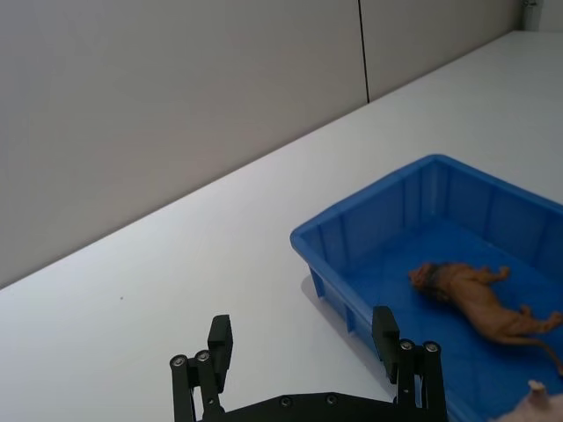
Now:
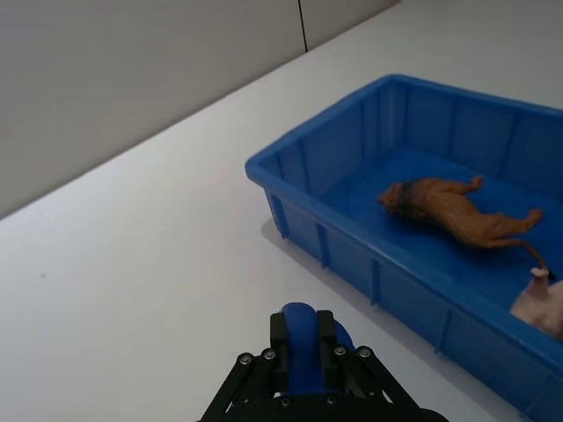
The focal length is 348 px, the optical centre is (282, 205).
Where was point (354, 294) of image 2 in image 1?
[372, 361]
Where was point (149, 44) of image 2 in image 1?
[225, 99]
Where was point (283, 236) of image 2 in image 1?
[319, 295]
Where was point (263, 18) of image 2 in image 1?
[329, 74]
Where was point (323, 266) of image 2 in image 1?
[349, 330]
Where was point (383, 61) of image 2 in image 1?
[441, 119]
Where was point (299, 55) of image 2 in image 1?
[359, 107]
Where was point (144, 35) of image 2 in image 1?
[222, 92]
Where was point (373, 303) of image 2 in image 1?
[387, 376]
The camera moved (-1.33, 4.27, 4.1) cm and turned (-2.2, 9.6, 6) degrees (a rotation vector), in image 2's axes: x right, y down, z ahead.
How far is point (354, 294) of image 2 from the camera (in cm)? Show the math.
Match in image 1: (372, 361)
Lens distortion: small
With the camera's turn undone = (372, 361) rotated by (2.2, -9.6, -6) degrees = (325, 334)
Parallax in y = 334 - 294 = 40 px
Pixels from centre = 334 - 205 = 129 px
Depth = (focal length × move down - pixels from centre × move ahead) / parallax = (348 × 4.27 - 129 × 4.1) / 40 = (1485.96 - 528.9) / 40 = 957.06 / 40 = 23.9 cm
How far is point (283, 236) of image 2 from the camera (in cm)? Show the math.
Match in image 1: (319, 295)
Lens distortion: small
With the camera's turn undone = (319, 295) rotated by (2.2, -9.6, -6) degrees = (269, 279)
Parallax in y = 279 - 236 = 43 px
Pixels from centre = 279 - 205 = 74 px
Depth = (focal length × move down - pixels from centre × move ahead) / parallax = (348 × 4.27 - 74 × 4.1) / 43 = (1485.96 - 303.4) / 43 = 1182.56 / 43 = 27.5 cm
